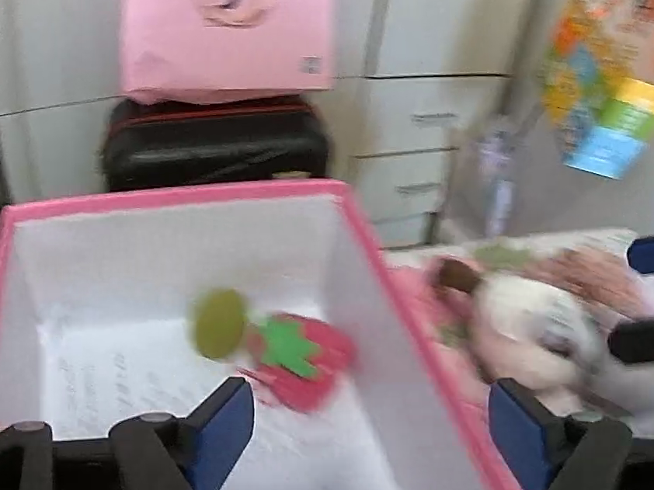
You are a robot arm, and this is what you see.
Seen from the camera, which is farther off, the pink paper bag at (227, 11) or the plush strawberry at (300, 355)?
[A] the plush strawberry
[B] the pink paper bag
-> [B]
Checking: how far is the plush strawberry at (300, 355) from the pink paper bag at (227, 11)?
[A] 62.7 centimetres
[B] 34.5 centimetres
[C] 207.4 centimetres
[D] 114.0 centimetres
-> [A]
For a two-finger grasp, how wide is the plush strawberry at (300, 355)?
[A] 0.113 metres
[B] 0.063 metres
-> [B]
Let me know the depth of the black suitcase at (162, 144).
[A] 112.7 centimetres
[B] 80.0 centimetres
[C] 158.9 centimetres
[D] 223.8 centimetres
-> [B]
